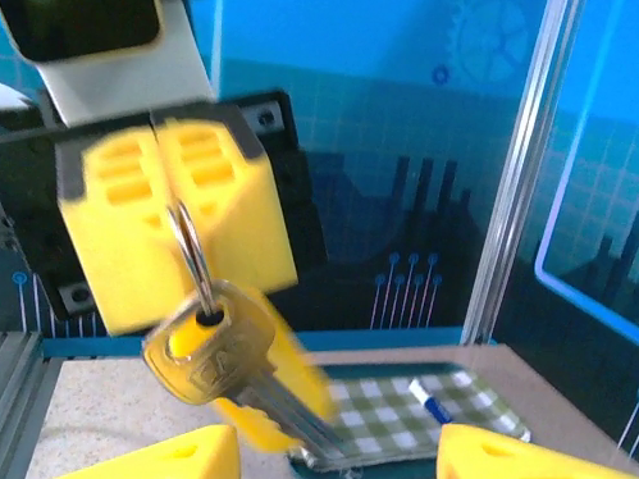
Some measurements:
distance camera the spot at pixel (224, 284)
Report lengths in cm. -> That's 10.4 centimeters.
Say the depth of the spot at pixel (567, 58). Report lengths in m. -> Roughly 0.772 meters from the viewpoint.
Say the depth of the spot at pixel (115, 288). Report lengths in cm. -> The camera is 11.2 centimeters from the spot at pixel (115, 288).
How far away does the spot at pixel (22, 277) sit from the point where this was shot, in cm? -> The depth is 69.5 centimeters.
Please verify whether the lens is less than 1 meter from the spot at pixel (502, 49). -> yep
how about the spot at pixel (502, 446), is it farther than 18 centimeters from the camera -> nope
